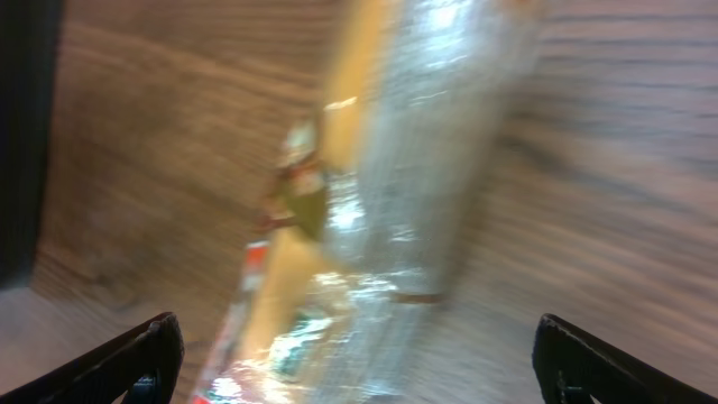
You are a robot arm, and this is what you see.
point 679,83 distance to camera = 4.4 in
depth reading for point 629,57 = 4.6 in
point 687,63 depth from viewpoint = 4.4 in
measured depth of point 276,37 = 6.8 in
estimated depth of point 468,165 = 5.6 in
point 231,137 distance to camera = 7.5 in
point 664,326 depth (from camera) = 4.7 in
